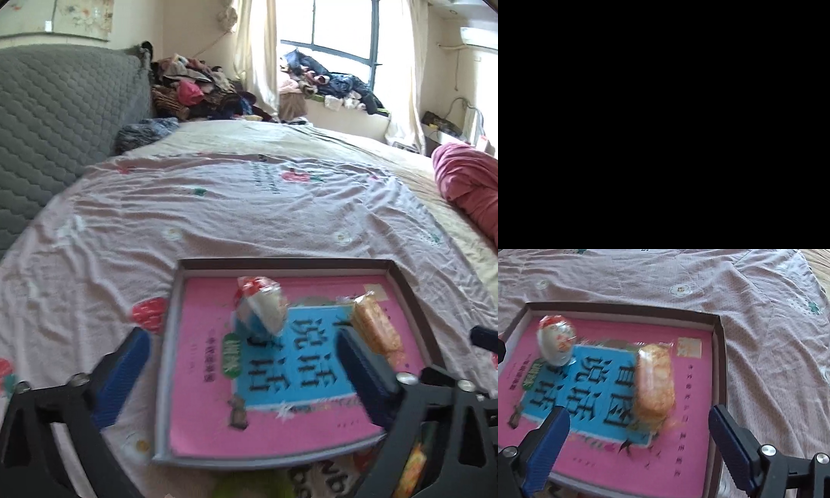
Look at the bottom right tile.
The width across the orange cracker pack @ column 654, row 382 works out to four centimetres.
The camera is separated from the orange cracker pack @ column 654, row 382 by twenty-one centimetres.
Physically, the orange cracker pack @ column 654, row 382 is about ten centimetres in length.
